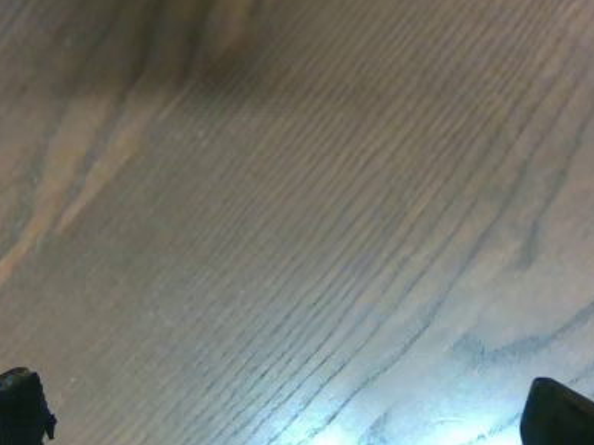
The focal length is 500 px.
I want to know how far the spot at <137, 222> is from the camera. The distance from the camera to the spot at <137, 222> is 24.4 cm.
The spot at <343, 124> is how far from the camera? The camera depth at the spot at <343, 124> is 24.3 cm.
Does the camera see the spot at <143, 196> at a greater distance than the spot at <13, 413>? yes
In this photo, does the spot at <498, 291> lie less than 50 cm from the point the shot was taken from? yes
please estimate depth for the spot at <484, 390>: The spot at <484, 390> is at a depth of 24.9 cm.
